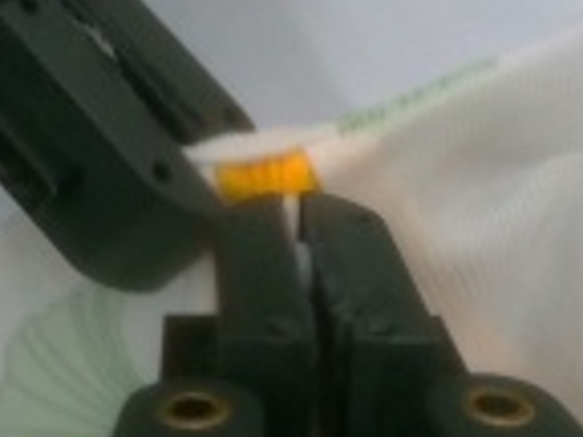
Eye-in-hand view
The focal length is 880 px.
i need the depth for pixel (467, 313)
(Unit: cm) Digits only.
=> 15.9
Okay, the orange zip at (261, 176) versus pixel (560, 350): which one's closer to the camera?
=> orange zip at (261, 176)
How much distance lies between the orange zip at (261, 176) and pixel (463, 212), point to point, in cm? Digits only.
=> 7.5
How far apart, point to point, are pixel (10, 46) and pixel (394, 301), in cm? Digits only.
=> 5.8
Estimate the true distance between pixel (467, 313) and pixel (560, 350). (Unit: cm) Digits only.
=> 1.6
